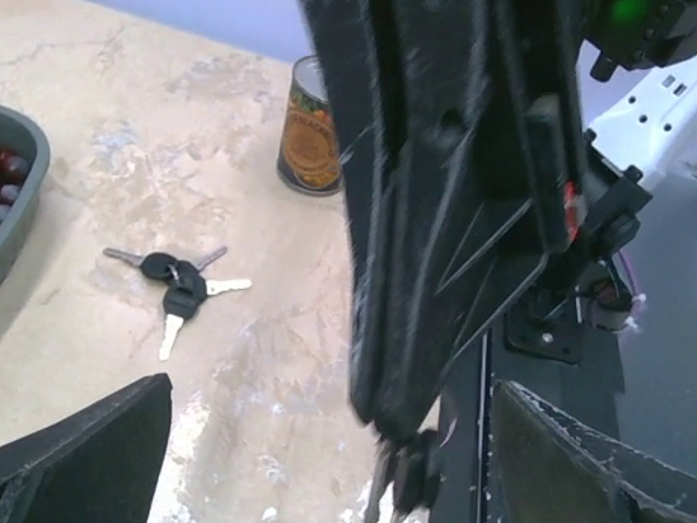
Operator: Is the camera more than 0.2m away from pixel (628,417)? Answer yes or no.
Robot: Yes.
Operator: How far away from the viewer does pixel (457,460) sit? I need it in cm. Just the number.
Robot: 43.3
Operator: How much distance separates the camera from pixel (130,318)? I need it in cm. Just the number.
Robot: 45.0
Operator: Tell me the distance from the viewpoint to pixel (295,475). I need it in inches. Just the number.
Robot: 15.7
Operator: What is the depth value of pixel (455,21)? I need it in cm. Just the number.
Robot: 14.4
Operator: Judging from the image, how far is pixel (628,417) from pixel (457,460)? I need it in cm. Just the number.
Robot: 16.4
